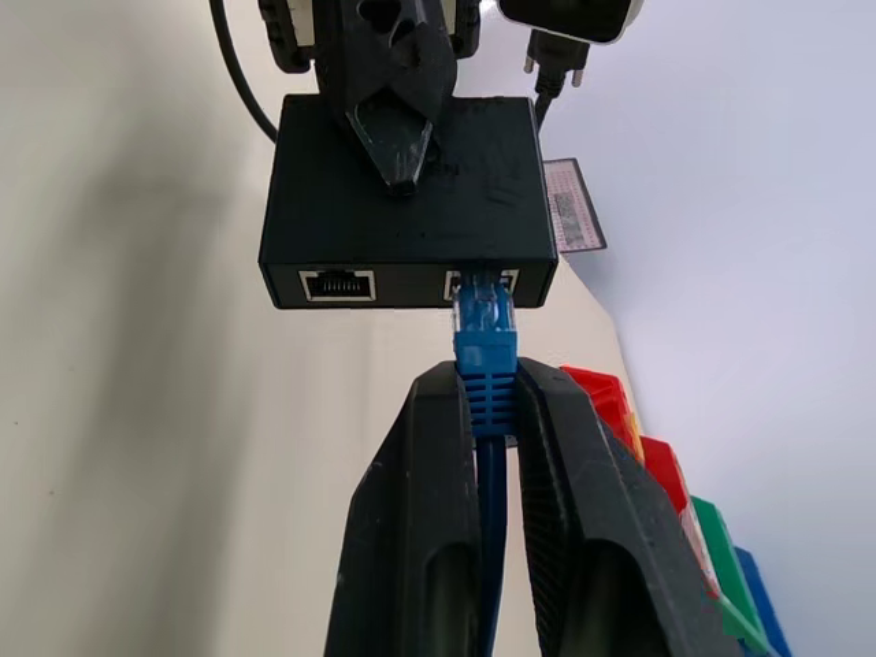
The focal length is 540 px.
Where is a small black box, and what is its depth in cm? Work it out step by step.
Pixel: (345, 245)
Edge pixels: (268, 202), (546, 202)
Size in the image = 546 - 268 = 278 px
Actual size ≈ 5.8 cm
Depth = focal length * actual size / size in the image = 540 * 5.8 / 278 = 11.3 cm
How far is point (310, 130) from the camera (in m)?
0.12
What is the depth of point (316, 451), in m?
0.24
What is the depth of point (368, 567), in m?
0.06
